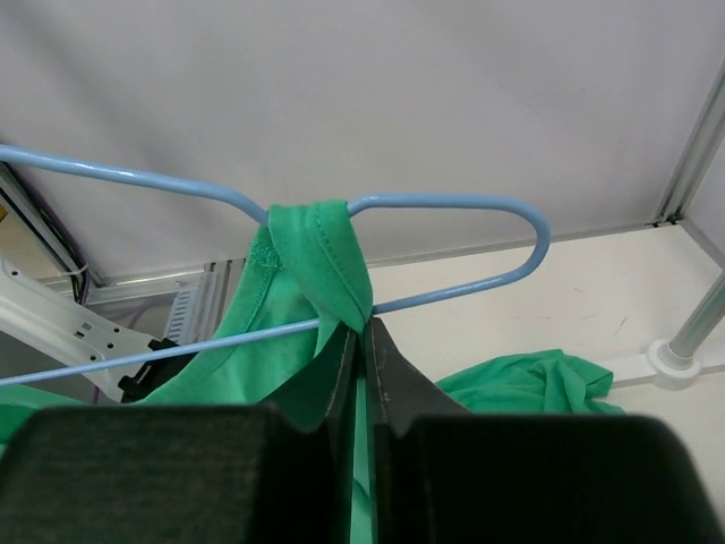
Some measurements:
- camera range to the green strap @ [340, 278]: 133mm.
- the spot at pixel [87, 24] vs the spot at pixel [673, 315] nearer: The spot at pixel [87, 24].
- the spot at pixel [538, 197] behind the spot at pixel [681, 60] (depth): 141mm.
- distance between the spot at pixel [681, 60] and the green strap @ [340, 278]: 682mm.
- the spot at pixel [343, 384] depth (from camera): 91mm.
